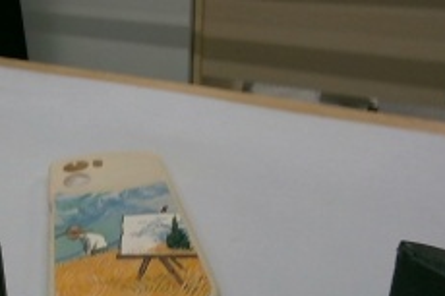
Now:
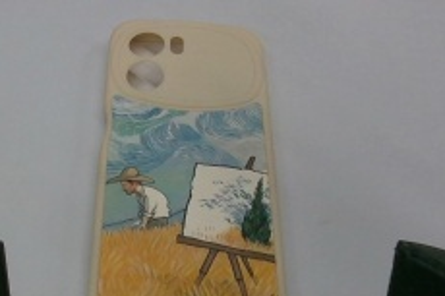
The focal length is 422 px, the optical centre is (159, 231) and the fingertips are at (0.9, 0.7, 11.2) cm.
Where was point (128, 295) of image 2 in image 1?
out of view
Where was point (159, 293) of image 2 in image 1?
[108, 290]
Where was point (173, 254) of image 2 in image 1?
[115, 266]
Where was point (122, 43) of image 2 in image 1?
[58, 168]
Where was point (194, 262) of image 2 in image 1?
[133, 267]
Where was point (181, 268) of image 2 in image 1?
[123, 272]
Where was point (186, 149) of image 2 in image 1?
[114, 210]
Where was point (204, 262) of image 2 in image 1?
[140, 266]
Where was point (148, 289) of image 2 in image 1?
[98, 290]
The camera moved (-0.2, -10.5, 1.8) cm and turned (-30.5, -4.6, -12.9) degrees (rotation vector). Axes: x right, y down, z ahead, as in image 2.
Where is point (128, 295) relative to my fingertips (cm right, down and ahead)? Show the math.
Same point in image 1: out of view, so can't triangulate
Depth ≈ 16.6 cm
Right of the camera = (x − centre x) × depth ÷ focal length = (128 − 159) × 16.6 ÷ 422 = -1.2 cm
Down from the camera = (y − centre y) × depth ÷ focal length = (295 − 231) × 16.6 ÷ 422 = 2.5 cm
From the fingertips = (right, down, depth) − fingertips = (-1.2, 2.5, 16.6) − (0.9, 0.7, 11.2) = (-2.1, 1.8, 5.4) cm
Would closing now pinch that exact spot? no
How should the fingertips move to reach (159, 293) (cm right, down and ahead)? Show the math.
Same point in image 1: (108, 290)
Lens distortion: small
With the camera's turn undone = (108, 290) rotated by (30.5, 4.6, 12.9) degrees = (154, 48)
Parallax in y = 48 − 293 = -245 px
Pixels from centre = 48 − 231 = -183 px
Depth = (focal length × move down − pixels from centre × move ahead) ÷ parallax = (422 × (-10.5) − (-183) × 1.8) ÷ (-245) = (-4431 − (-329.4)) ÷ (-245) = -4101.6 ÷ (-245) = 16.7 cm
Right of the camera = (x − centre x) × depth ÷ focal length = (159 − 159) × 16.7 ÷ 422 = 0.0 cm
Down from the camera = (y − centre y) × depth ÷ focal length = (293 − 231) × 16.7 ÷ 422 = 2.5 cm
From the fingertips = (right, down, depth) − fingertips = (0.0, 2.5, 16.7) − (0.9, 0.7, 11.2) = (-0.9, 1.8, 5.5) cm
Would closing now pinch that exact spot? no
